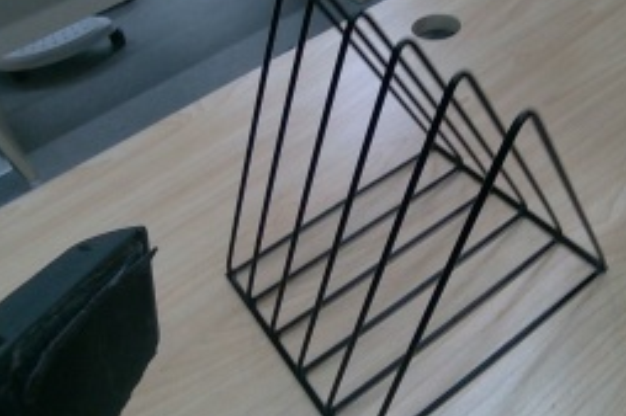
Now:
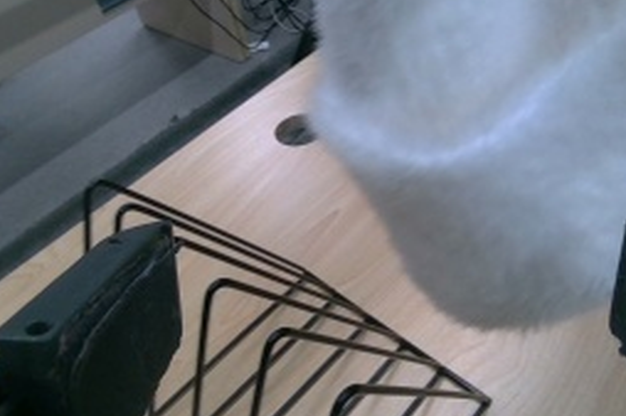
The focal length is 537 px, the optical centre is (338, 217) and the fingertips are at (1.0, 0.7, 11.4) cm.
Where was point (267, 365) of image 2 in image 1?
[410, 200]
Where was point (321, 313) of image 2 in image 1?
[459, 168]
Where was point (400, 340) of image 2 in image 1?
[521, 209]
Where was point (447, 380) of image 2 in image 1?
[566, 246]
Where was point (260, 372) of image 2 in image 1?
[402, 205]
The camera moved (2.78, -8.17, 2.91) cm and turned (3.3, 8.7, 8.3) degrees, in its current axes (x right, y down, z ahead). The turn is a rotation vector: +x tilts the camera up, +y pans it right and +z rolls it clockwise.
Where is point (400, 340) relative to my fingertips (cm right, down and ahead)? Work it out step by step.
In image 1: (521, 209)
Lens distortion: small
Without the rotation = (521, 209) rotated by (-3.3, -8.7, -8.3) degrees = (433, 220)
Shift in y = 220 - 340 = -120 px
Pixels from centre = 220 - 217 = 3 px
Depth = (focal length × move down - pixels from centre × move ahead) / shift = (537 × (-8.17) - 3 × 2.91) / (-120) = (-4387.29 - 8.73) / (-120) = -4396.02 / (-120) = 36.6 cm
Right of the camera = (x - centre x) × depth / focal length = (400 - 338) × 36.6 / 537 = 4.2 cm
Down from the camera = (y - centre y) × depth / focal length = (340 - 217) × 36.6 / 537 = 8.4 cm
Offset = (right, down, depth) - fingertips = (4.2, 8.4, 36.6) - (1.0, 0.7, 11.4) = (3.2, 7.7, 25.2) cm
Between the fingers? no
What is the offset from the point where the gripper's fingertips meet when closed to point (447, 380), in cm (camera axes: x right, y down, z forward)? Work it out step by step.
In image 1: (566, 246)
Lens distortion: small
Without the rotation = (566, 246) rotated by (-3.3, -8.7, -8.3) degrees = (480, 249)
Shift in y = 249 - 380 = -131 px
Pixels from centre = 249 - 217 = 32 px
Depth = (focal length × move down - pixels from centre × move ahead) / shift = (537 × (-8.17) - 32 × 2.91) / (-131) = (-4387.29 - 93.12) / (-131) = -4480.41 / (-131) = 34.2 cm
Right of the camera = (x - centre x) × depth / focal length = (447 - 338) × 34.2 / 537 = 6.9 cm
Down from the camera = (y - centre y) × depth / focal length = (380 - 217) × 34.2 / 537 = 10.4 cm
Offset = (right, down, depth) - fingertips = (6.9, 10.4, 34.2) - (1.0, 0.7, 11.4) = (5.9, 9.7, 22.8) cm
Between the fingers? no
